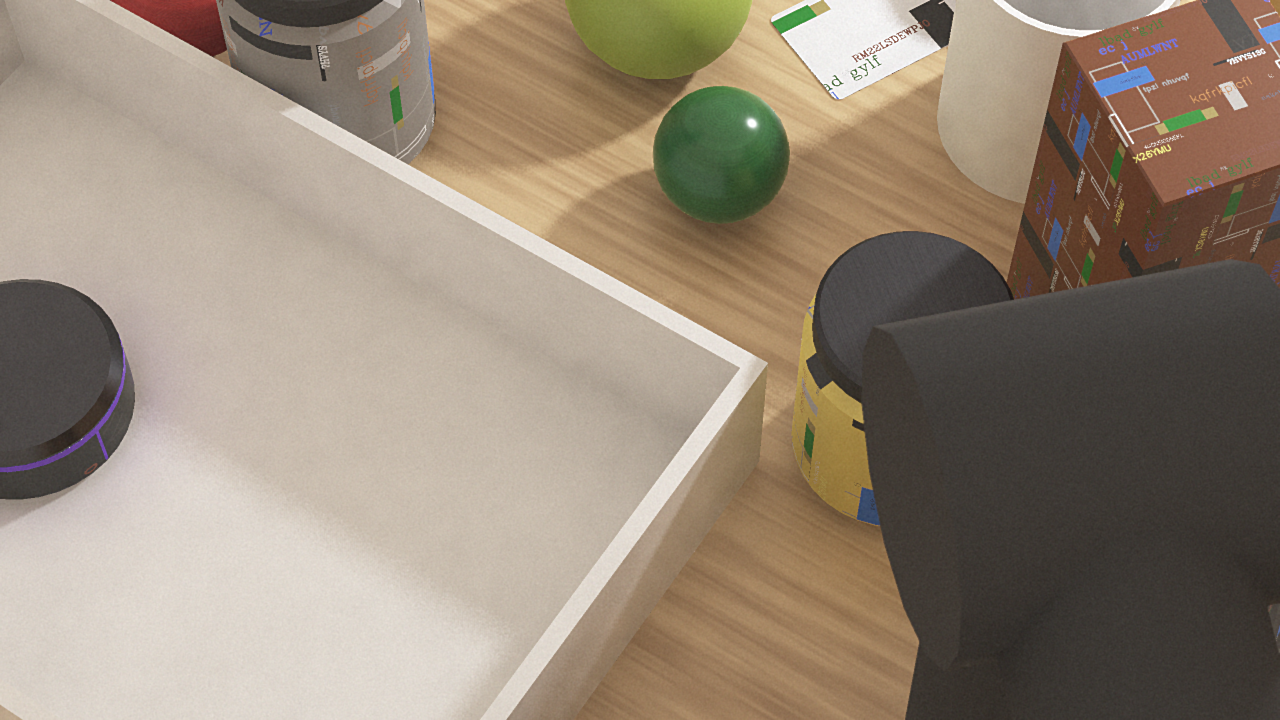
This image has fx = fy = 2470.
- the ball at pixel (721, 154)/the spot at pixel (1153, 256) farther from lens: The ball at pixel (721, 154)
- the spot at pixel (1109, 432) distance from lens: 42.5 centimetres
- the spot at pixel (334, 88) behind the spot at pixel (943, 667) (depth): 53.2 centimetres
- Distance (the ball at pixel (721, 154), the spot at pixel (1109, 432)): 57.9 centimetres
